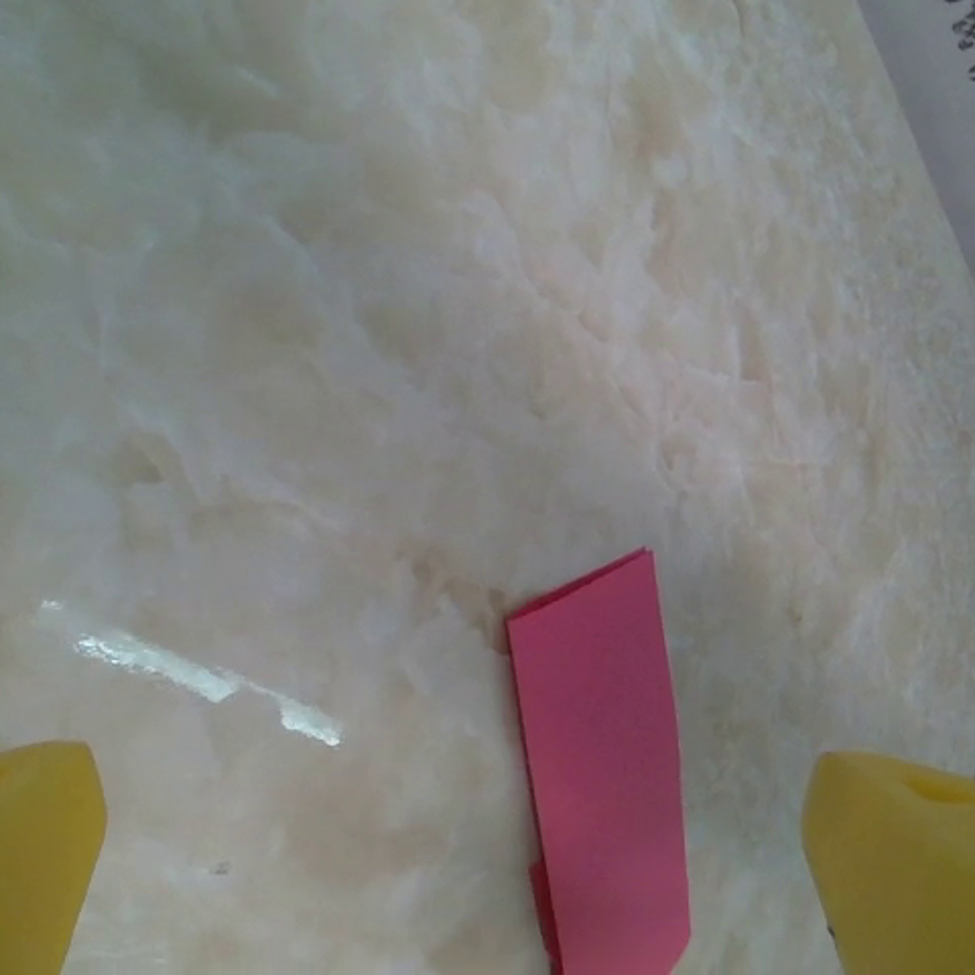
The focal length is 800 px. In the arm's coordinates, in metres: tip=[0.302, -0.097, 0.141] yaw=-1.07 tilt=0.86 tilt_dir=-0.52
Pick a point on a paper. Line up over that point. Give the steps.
Paper: at (594, 685)
Going straight down, the gripper lands at: (64, 620)
Error right in the picture ~ 0.197 m
Error up in the picture ~ -0.051 m
Picture right, in the arm's axes = (cos(yaw), sin(yaw)) = (cos(-1.07), sin(-1.07)) = (0.480, -0.877)
Picture up, in the arm's axes = (-sin(yaw), cos(yaw)) = (0.877, 0.480)
Move = error right * picture right + error up * picture up = 0.197 * (0.480, -0.877) + (-0.051) * (0.877, 0.480) = (0.050, -0.197) m
Goal = tip + move = (0.302, -0.097) + (0.050, -0.197) = (0.352, -0.294) m
Distance to move = sqrt(0.050**2 + (-0.197)**2) = 0.203 m
Lined up to begin with (within 0.02 m)? 0.203 >= 0.02, so no
